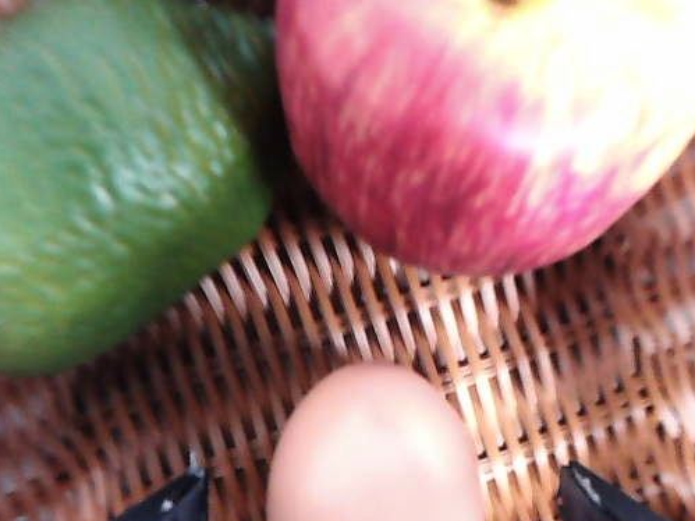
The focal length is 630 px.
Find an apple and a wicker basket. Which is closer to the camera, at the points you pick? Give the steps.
Apple: pixel (479, 134), depth ~ 8.1 cm
Wicker basket: pixel (653, 360), depth ~ 15.0 cm
Compare the depths: 8.1 < 15.0
Answer: apple
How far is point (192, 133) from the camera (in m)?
0.101
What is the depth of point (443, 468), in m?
0.115
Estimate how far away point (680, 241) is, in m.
0.133
